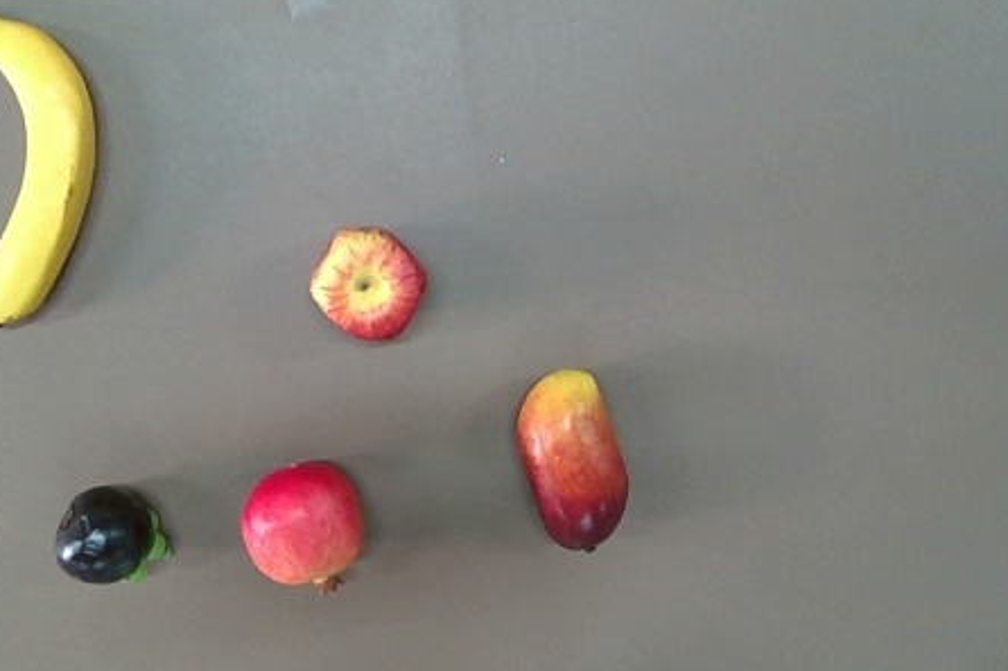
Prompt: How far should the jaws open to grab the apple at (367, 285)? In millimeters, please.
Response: about 61mm

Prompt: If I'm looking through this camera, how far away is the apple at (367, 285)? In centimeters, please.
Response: about 51.9cm

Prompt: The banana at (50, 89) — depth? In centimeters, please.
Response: about 51.9cm

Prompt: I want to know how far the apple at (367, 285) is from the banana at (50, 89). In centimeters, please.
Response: about 22.3cm

